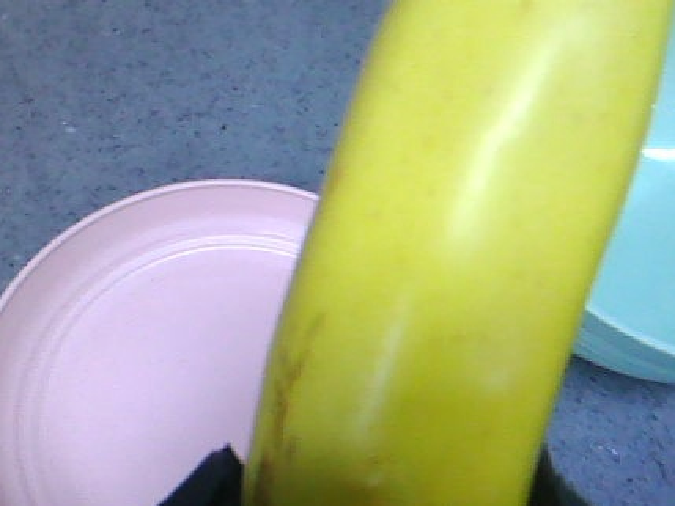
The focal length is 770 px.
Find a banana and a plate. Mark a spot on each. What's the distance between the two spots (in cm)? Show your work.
Banana: at (482, 164), depth ≈ 9.0 cm
Plate: at (115, 368), depth ≈ 32.5 cm
Offset across the image ≈ 13.0 cm
Depth offset = 32.5 - 9.0 = 23.5 cm
Straight-line distance = √(offset across the image² + depth offset²) = √(13.0² + 23.5²) = 26.9 cm
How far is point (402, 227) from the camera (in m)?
0.09
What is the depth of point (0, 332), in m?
0.30
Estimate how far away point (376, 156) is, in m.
0.09
